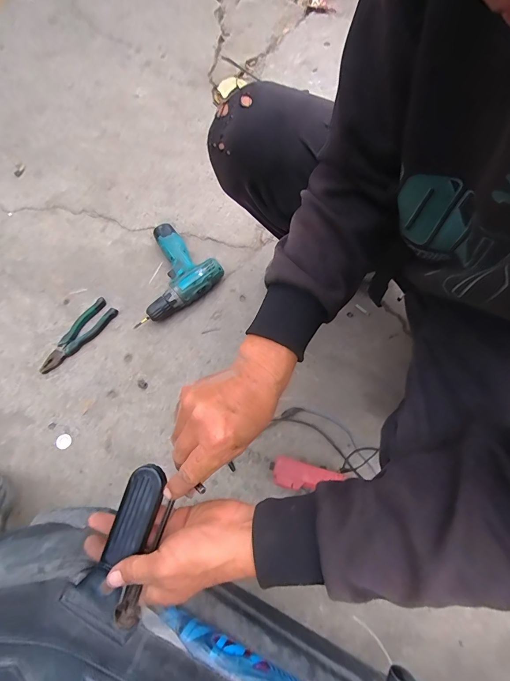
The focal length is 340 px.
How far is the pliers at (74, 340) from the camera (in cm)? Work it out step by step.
Edge pixels: (39, 371), (106, 304)
Actual size parallel to the image plane ≈ 20.4 cm
Size in pixels = √((106 - 39)² + (371 - 304)²) = 95 px
Depth = focal length · actual size / size in pixels = 340 · 20.4 / 95 = 73.0 cm
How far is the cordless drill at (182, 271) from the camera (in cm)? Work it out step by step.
Edge pixels: (160, 224), (140, 326)
Actual size parallel to the image plane ≈ 22.5 cm
Size in pixels = √((160 - 140)² + (326 - 224)²) = 104 px
Depth = focal length · actual size / size in pixels = 340 · 22.5 / 104 = 73.6 cm
